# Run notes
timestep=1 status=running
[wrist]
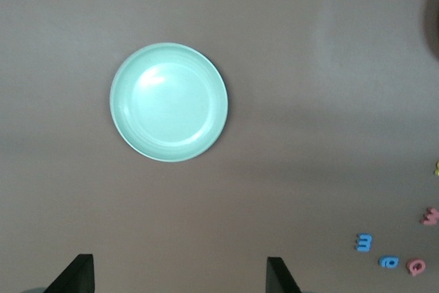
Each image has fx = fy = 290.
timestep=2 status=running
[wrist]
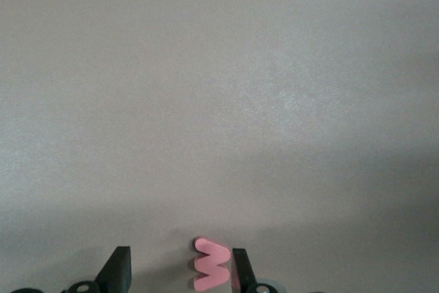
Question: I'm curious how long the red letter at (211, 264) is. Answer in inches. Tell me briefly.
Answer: Maybe 1.3 inches.

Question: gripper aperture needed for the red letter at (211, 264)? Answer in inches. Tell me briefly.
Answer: It's about 0.9 inches across.

